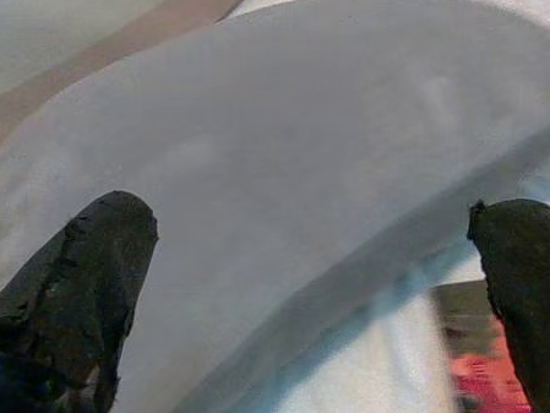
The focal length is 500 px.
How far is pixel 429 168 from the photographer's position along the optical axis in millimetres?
260

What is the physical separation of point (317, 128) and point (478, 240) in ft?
0.512

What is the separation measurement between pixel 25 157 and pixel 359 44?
0.192 meters

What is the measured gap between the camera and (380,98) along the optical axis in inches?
10.38

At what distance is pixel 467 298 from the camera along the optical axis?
11.87 inches

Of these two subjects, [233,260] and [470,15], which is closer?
[233,260]

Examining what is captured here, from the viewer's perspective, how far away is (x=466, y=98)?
0.274 metres

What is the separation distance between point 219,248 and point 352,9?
0.200 metres

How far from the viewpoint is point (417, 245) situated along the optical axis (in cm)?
28.4

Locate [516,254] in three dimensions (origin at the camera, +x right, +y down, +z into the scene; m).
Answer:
(0.042, 0.008, 0.087)

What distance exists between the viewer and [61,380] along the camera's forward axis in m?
0.065

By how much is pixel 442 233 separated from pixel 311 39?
139 mm

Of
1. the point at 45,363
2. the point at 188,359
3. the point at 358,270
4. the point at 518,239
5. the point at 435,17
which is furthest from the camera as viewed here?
the point at 435,17

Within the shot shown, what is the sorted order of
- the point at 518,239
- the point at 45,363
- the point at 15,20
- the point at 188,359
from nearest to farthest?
the point at 45,363
the point at 518,239
the point at 188,359
the point at 15,20

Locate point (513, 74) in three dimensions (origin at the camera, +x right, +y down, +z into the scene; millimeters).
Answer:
(141, -78, 291)

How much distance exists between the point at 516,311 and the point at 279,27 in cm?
26.1

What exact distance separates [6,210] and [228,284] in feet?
0.371

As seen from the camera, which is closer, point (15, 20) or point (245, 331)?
point (245, 331)

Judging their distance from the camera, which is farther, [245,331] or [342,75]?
[342,75]

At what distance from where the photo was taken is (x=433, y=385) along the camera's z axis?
27.1 cm

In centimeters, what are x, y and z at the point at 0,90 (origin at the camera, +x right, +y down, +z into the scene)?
(-22.8, -9.7, 41.3)

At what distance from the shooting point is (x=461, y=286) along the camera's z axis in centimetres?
30.9

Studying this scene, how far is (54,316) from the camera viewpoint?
0.218ft
